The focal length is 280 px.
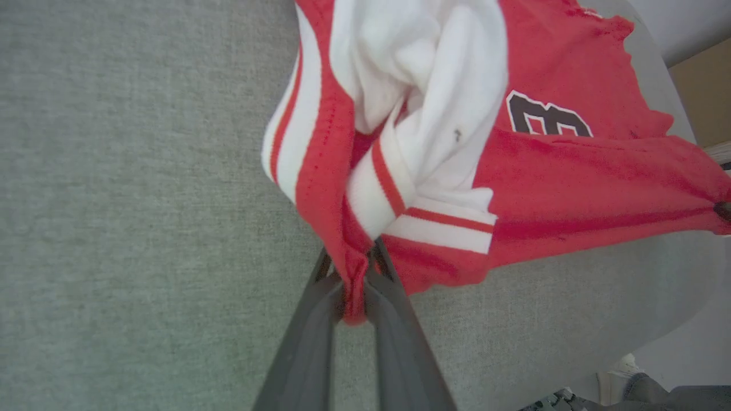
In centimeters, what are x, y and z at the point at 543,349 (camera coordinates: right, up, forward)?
(11.3, -9.6, 17.3)

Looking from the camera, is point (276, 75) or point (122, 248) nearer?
point (122, 248)

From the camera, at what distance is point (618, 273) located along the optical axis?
214mm

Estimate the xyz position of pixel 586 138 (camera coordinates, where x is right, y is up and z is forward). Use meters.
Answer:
(0.149, 0.039, 0.184)

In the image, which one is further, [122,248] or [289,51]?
[289,51]

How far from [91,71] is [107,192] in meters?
0.044

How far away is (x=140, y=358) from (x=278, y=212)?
0.068 m

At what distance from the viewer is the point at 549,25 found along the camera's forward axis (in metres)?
0.204

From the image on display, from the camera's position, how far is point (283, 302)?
0.368ft

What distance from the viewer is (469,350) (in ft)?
0.490

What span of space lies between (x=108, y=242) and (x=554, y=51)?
10.68 inches

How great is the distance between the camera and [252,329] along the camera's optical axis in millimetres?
107

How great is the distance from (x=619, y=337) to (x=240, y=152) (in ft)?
0.980

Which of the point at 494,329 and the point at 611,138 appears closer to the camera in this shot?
the point at 494,329

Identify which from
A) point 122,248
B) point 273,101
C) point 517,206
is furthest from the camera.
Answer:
point 517,206

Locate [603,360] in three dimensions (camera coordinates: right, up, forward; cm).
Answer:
(18.1, -12.3, 20.3)

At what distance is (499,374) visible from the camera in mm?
159

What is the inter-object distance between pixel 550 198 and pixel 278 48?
0.165 m

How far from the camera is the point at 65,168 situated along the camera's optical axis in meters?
0.090

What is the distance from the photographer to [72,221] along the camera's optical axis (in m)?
0.090

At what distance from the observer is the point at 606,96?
0.741 feet

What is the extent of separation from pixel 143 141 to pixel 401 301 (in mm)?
103

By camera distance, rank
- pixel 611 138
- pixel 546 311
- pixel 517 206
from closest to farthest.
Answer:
pixel 517 206
pixel 546 311
pixel 611 138
